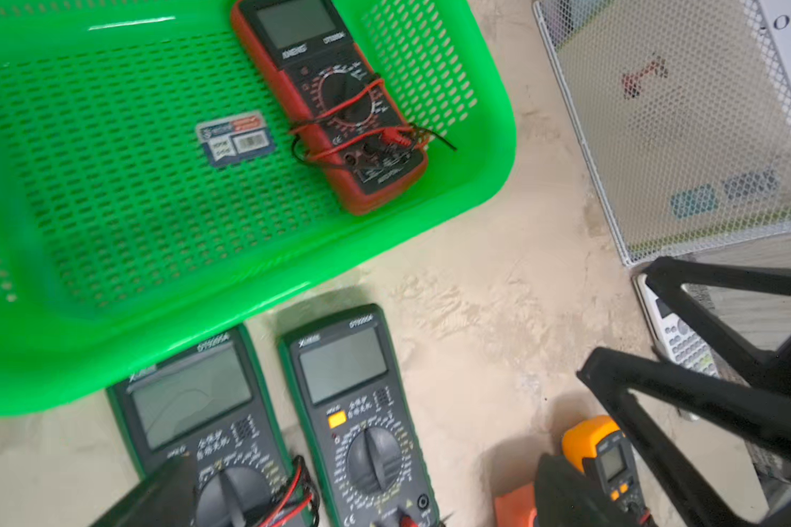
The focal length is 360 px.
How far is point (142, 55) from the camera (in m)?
0.265
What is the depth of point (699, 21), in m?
0.337
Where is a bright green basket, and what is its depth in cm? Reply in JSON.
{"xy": [69, 247], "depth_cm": 23.0}
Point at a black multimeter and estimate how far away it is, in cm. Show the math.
Pixel: (336, 356)
Edge pixels: (312, 456), (412, 426)
Span in pixels = √((412 - 312)² + (456 - 426)²) = 104 px
Physical span ≈ 7.6 cm
Distance = focal length × physical span / span in pixels = 360 × 7.6 / 104 = 26.3 cm
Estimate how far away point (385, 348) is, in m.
0.275
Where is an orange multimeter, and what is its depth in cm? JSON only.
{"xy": [354, 131], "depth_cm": 27.9}
